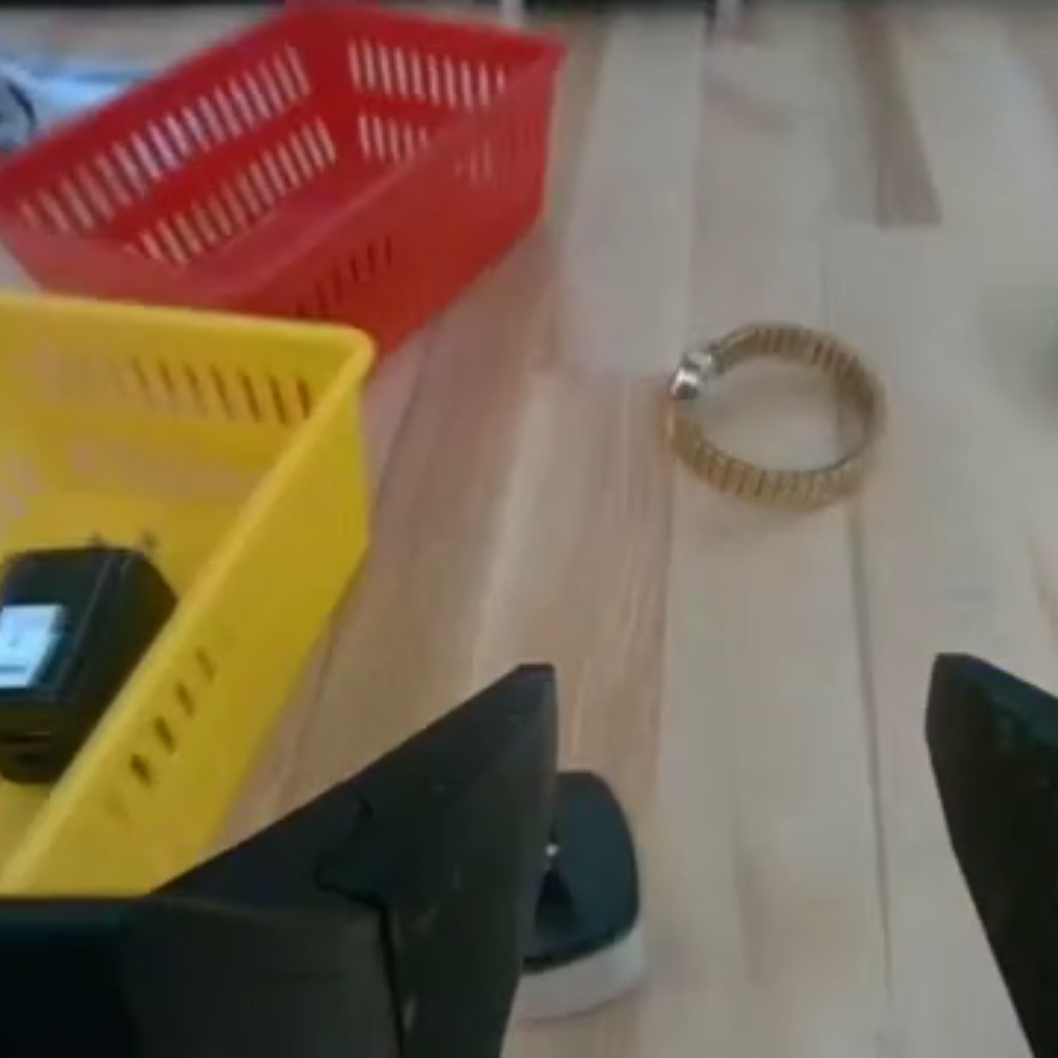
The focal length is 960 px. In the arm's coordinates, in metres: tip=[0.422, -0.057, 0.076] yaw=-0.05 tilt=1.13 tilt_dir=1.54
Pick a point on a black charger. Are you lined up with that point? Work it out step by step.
Black charger: pixel (45, 653)
Spot straight below the gripper: (745, 975)
Gap right in the image ~ -0.129 m
Gap up in the image ~ 0.047 m
Image right, in the arm's axes = (cos(yaw), sin(yaw)) = (cos(-0.05), sin(-0.05)) = (0.999, -0.050)
Image up, in the arm's axes = (-sin(yaw), cos(yaw)) = (0.050, 0.999)
Move = gap right * image right + gap up * image up = -0.129 * (0.999, -0.050) + 0.047 * (0.050, 0.999) = (-0.127, 0.053) m
Target = tip + move = (0.422, -0.057) + (-0.127, 0.053) = (0.295, -0.004) m
Length of the move = sqrt((-0.127)**2 + 0.053**2) = 0.138 m
Lined up (within 0.02 m)? 0.138 >= 0.02, so no
